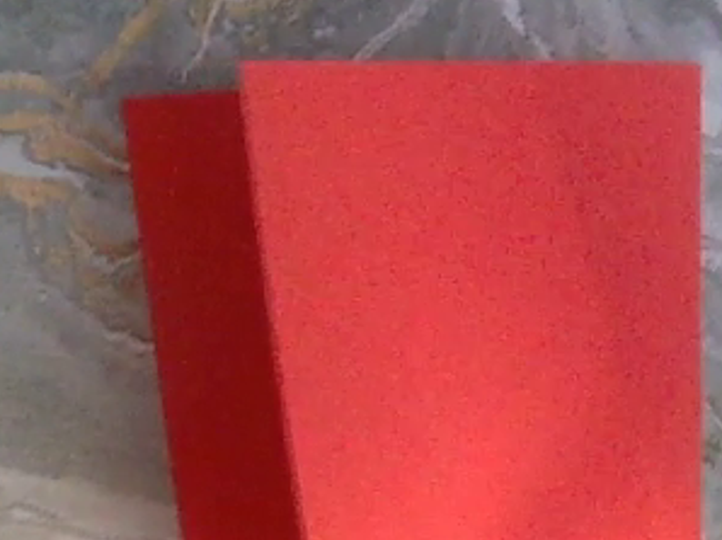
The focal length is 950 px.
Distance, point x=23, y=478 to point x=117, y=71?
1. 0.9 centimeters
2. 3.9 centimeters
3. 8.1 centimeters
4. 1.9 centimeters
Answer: 2.
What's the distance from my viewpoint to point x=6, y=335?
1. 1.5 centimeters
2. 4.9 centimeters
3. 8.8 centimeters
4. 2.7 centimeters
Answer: 3.
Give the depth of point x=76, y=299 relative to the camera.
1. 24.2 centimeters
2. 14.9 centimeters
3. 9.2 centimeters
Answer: 3.
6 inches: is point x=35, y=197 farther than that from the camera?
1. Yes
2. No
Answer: 2.
